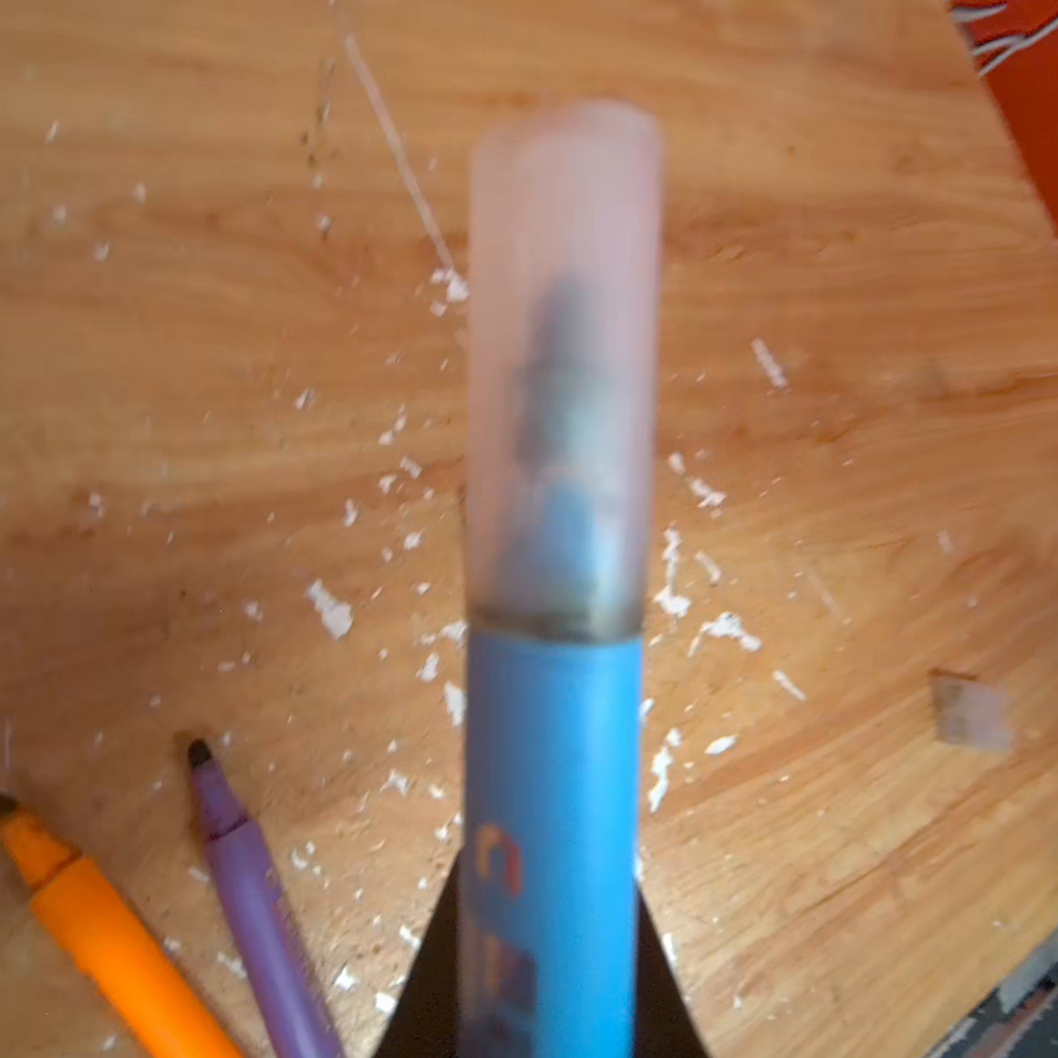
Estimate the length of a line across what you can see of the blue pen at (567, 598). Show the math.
Real span ~ 1.4 cm
Edges: (468, 596), (643, 600)
Apparent span = sqrt((643 - 468)**2 + (600 - 596)**2) = 175 px
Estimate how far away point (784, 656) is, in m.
0.281
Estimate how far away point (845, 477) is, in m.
0.330
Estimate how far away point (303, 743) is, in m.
0.198
